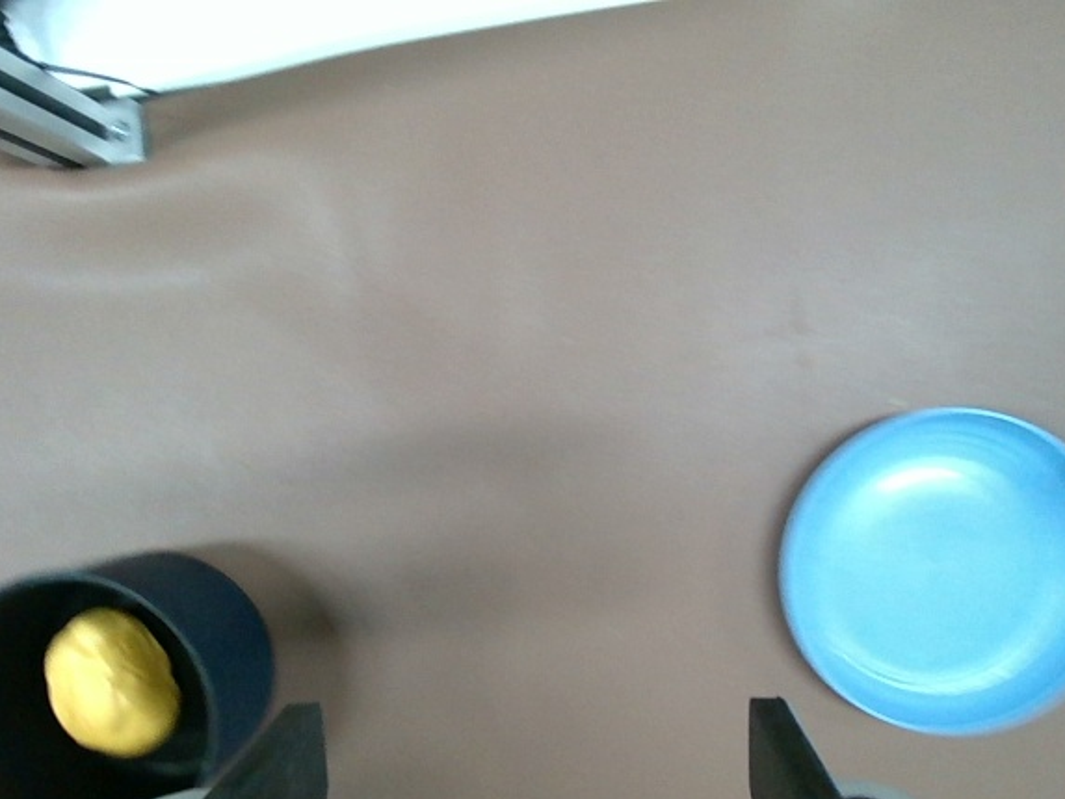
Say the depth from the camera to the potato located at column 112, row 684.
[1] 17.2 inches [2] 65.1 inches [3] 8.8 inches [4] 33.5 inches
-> [1] 17.2 inches
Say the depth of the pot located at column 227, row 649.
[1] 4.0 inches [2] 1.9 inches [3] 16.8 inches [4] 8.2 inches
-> [3] 16.8 inches
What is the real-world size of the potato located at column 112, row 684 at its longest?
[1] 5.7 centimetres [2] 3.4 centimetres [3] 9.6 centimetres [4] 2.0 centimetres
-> [3] 9.6 centimetres
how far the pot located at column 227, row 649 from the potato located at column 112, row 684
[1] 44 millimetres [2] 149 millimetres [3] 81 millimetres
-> [3] 81 millimetres
